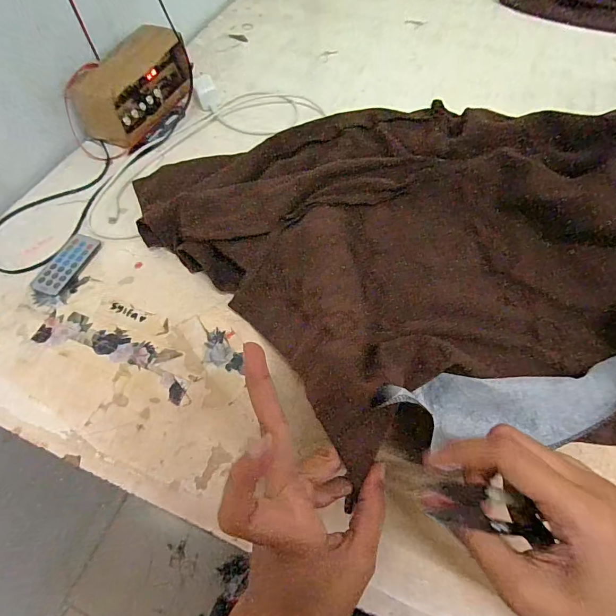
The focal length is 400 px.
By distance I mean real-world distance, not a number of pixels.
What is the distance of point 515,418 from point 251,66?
64.4 centimetres

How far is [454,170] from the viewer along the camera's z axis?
454 millimetres

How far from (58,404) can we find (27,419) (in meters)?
0.029

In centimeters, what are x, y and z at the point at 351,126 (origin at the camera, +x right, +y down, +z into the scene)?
(5.5, -22.9, 50.1)

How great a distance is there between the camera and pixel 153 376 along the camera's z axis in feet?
1.293

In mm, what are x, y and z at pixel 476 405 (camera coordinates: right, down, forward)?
(149, 87, 351)

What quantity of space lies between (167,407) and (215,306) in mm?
115

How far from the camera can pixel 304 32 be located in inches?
27.74

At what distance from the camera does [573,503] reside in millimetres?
181

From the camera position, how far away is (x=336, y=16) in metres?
0.722

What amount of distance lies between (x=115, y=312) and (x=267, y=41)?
558 millimetres

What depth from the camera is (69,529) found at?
2.980 feet

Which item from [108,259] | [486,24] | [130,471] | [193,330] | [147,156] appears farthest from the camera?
[486,24]

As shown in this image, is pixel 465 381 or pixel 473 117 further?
pixel 473 117

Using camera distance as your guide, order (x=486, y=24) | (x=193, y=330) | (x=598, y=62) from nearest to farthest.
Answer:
(x=193, y=330), (x=598, y=62), (x=486, y=24)

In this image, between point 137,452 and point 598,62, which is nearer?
point 137,452

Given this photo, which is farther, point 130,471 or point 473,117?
point 473,117

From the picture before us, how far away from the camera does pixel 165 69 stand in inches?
23.52

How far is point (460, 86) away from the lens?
60.3cm

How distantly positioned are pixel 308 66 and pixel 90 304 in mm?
506

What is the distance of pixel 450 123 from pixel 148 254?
39.0 centimetres

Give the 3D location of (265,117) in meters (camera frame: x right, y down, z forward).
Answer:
(-0.062, -0.279, 0.581)

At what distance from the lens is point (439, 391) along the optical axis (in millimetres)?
359
